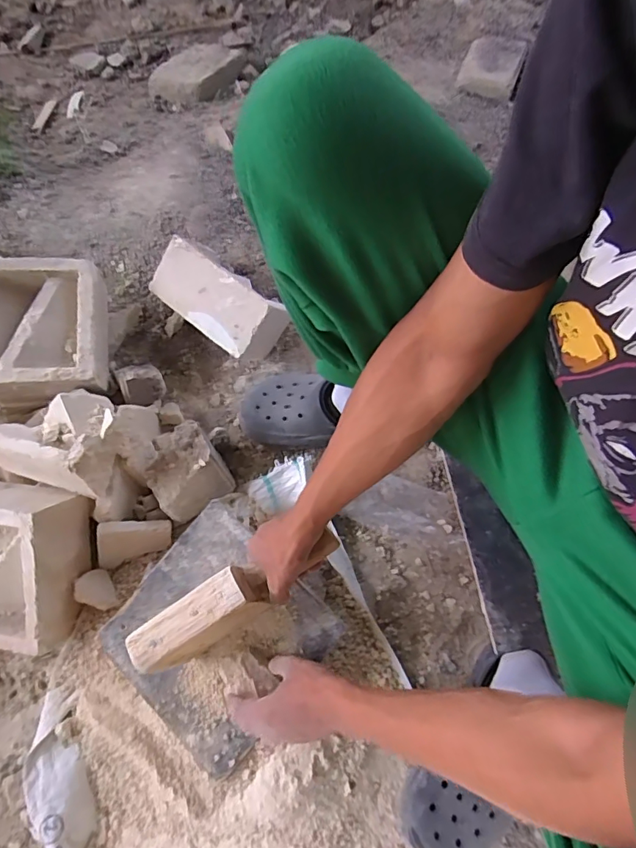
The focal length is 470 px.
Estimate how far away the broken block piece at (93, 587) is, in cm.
66.7
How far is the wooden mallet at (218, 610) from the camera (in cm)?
53.5
